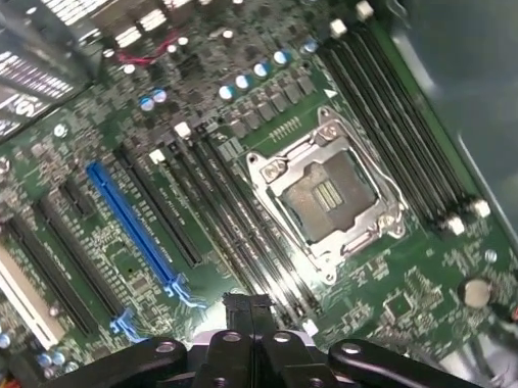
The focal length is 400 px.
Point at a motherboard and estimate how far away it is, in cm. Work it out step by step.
Pixel: (276, 160)
Opposite edges: (37, 362), (421, 93)
Size in pixels = √((421 - 37)² + (362 - 93)²) = 469 px
Physical size ≈ 30.5 cm
Distance = focal length × physical size / size in pixels = 400 × 30.5 / 469 = 26.0 cm
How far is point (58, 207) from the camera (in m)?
0.256
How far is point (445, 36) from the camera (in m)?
0.221
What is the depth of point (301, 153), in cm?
25.6
